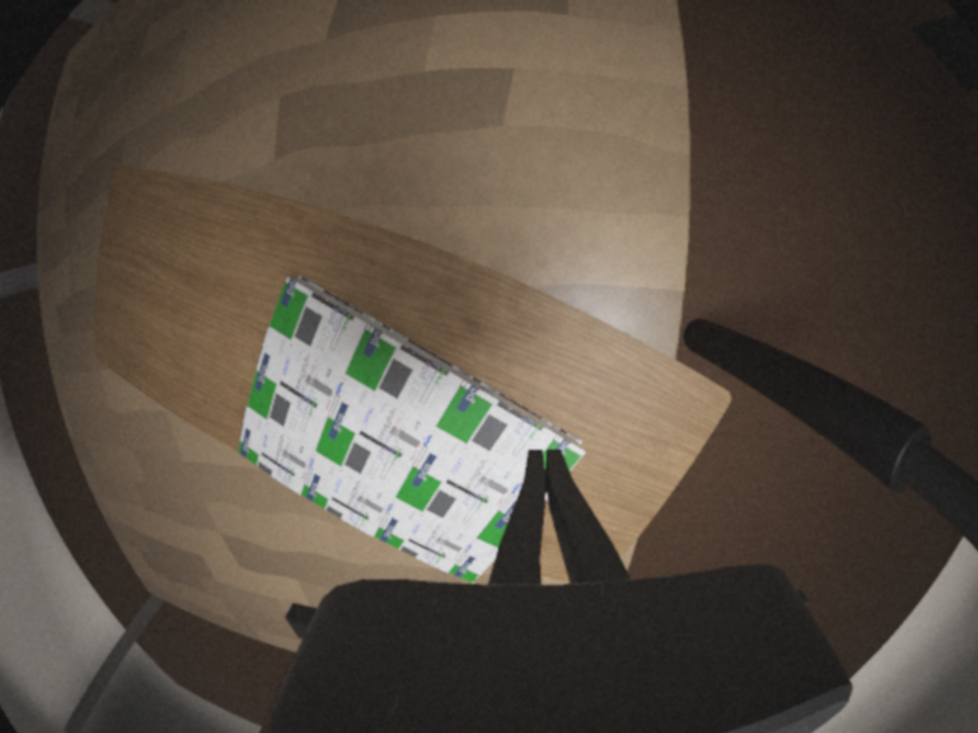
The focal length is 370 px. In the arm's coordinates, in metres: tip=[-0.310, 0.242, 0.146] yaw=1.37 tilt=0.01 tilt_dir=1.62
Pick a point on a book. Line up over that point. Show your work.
Book: pixel (389, 432)
Where the gripper would land: (533, 386)
Error right in the image ≈ -0.094 m
Error up in the image ≈ -0.026 m
Image right, in the arm's axes = (cos(yaw), sin(yaw)) = (cos(1.37), sin(1.37)) = (0.199, 0.980)
Image up, in the arm's axes = (-sin(yaw), cos(yaw)) = (-0.980, 0.199)
Move = error right · image right + error up · image up = -0.094 · (0.199, 0.980) + (-0.026) · (-0.980, 0.199) = (0.007, -0.097) m
Target = tip + move = (-0.310, 0.242) + (0.007, -0.097) = (-0.303, 0.145) m
Distance to move = √(0.007² + (-0.097)²) = 0.097 m
Lined up to begin with (within 0.02 m)? 0.097 ≥ 0.02, so no
